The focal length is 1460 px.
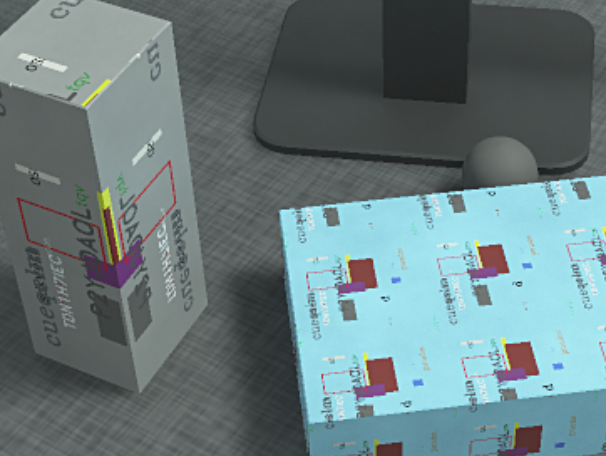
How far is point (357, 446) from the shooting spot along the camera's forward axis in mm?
740

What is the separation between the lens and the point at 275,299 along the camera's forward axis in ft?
2.816

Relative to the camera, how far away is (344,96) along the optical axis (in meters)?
0.974

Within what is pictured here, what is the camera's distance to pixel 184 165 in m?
0.776

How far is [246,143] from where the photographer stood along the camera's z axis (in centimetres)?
95.9

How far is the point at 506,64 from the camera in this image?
0.991 meters

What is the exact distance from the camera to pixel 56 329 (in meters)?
0.808

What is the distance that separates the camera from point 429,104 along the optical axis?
0.964 meters

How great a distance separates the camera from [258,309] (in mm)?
853
